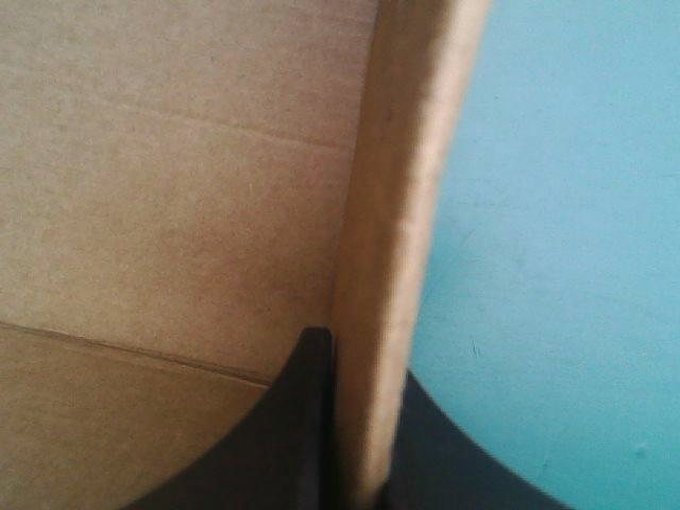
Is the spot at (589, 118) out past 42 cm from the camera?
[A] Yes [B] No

[B] No

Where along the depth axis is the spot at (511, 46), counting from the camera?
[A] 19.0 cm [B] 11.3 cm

[A] 19.0 cm

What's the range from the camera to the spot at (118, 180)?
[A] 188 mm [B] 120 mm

[A] 188 mm

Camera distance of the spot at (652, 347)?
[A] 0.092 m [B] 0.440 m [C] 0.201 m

[C] 0.201 m

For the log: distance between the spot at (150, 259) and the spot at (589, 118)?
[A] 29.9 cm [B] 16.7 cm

[B] 16.7 cm

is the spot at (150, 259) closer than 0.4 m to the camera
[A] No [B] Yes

[B] Yes

